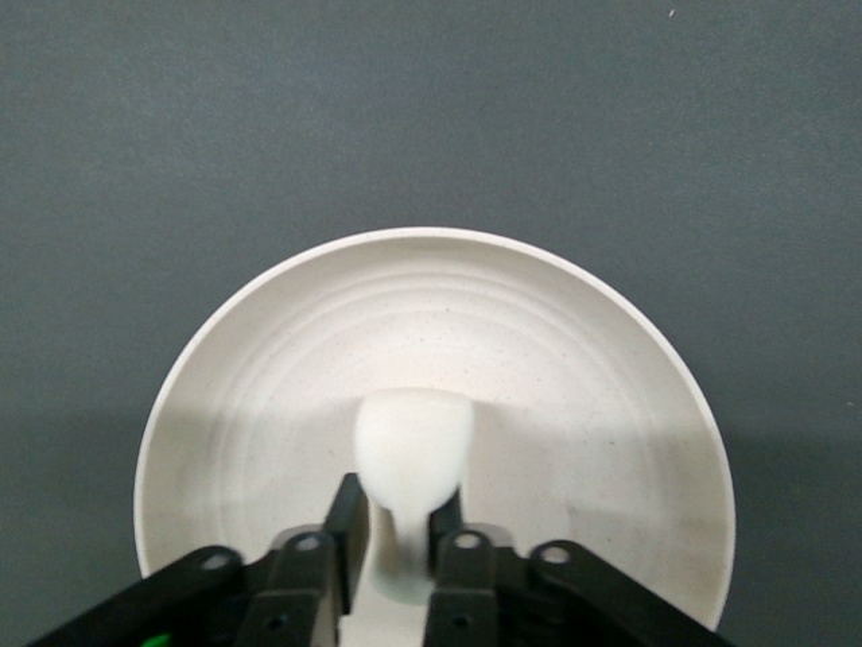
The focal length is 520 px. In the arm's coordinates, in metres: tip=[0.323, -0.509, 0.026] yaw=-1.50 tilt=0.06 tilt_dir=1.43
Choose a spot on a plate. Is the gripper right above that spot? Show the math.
Plate: pixel (597, 452)
Where the gripper would land: (402, 526)
Error right in the picture ≈ 0.068 m
Error up in the picture ≈ 0.014 m
Picture right, in the arm's axes = (cos(yaw), sin(yaw)) = (cos(-1.50), sin(-1.50)) = (0.071, -0.997)
Picture up, in the arm's axes = (-sin(yaw), cos(yaw)) = (0.997, 0.071)
Move = error right × picture right + error up × picture up = 0.068 × (0.071, -0.997) + 0.014 × (0.997, 0.071) = (0.019, -0.067) m
Target = tip + move = (0.323, -0.509) + (0.019, -0.067) = (0.342, -0.576) m
Distance to move = √(0.019² + (-0.067)²) = 0.070 m
Lined up (within 0.02 m)? 0.070 ≥ 0.02, so no
